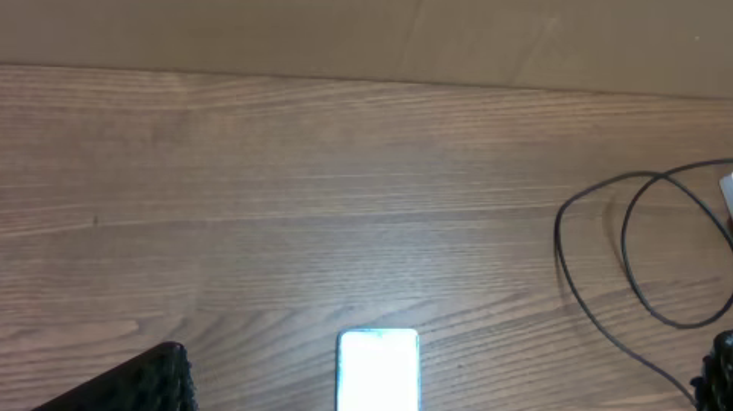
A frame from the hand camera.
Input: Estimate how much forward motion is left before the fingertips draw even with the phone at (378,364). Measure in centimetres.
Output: about 27.2 cm
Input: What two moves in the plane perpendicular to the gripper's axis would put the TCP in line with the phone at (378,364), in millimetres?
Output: left by 50 mm / down by 270 mm
